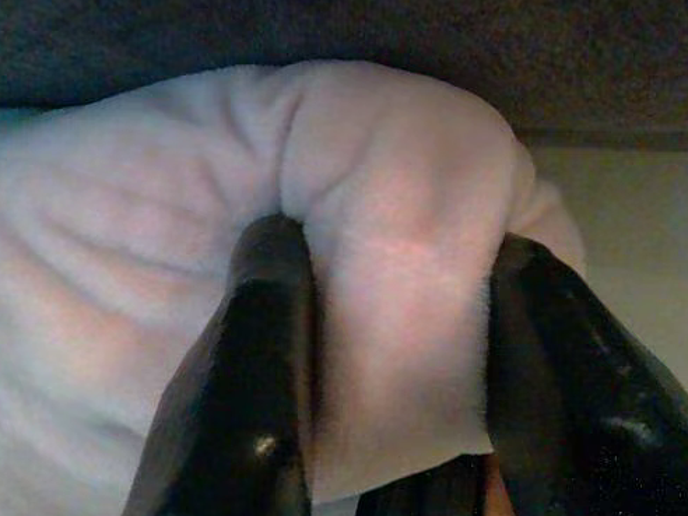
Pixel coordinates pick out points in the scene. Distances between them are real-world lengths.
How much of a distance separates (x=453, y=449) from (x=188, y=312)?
5.0 centimetres

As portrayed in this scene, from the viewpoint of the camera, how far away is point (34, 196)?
10.8 centimetres

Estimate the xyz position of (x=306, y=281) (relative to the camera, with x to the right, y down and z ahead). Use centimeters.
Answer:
(-0.5, 0.3, 7.4)

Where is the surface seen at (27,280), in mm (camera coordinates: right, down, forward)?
(-61, 4, 104)

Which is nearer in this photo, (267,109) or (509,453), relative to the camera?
(509,453)

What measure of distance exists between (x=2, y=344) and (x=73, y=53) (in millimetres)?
57

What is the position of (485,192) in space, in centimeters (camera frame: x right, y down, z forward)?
(2.2, -1.0, 8.6)

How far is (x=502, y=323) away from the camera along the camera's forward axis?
0.252 ft

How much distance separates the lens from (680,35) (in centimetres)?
8.5

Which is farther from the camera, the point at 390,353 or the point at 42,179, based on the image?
the point at 42,179

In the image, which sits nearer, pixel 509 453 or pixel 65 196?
pixel 509 453

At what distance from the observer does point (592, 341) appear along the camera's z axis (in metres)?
0.067

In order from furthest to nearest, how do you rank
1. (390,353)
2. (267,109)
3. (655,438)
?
(267,109) > (390,353) > (655,438)

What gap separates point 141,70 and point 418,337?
70 millimetres

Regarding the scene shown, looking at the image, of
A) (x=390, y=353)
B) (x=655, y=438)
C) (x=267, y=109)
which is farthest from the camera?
(x=267, y=109)

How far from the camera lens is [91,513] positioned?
11.8 centimetres

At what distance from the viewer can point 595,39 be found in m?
0.087

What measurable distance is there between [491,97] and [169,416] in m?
0.087

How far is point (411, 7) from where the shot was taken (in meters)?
0.081

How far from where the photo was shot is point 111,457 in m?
0.104

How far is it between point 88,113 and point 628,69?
0.105m

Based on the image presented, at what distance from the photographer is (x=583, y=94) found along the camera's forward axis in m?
0.109

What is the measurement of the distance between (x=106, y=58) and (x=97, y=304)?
0.045 metres
